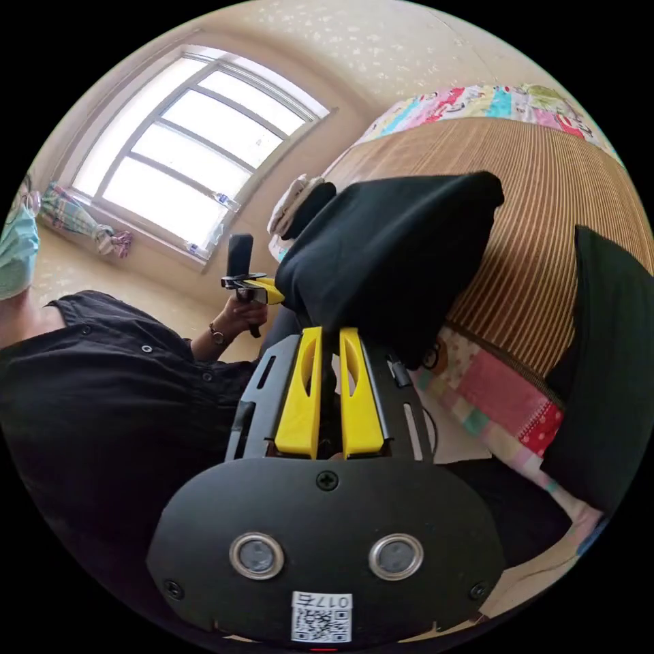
Could you estimate how far the point at (468, 422) is from the camera? ~0.18 meters.
Could you estimate how far the point at (212, 197) is from the camera? ~1.25 meters.
I'd like the distance from the camera to the point at (255, 172). ~1.24 meters.
In terms of depth, which comes first from the camera: the point at (251, 499) or the point at (289, 169)? The point at (251, 499).
Guess how far the point at (276, 187) is from the lens. ~1.29 meters.
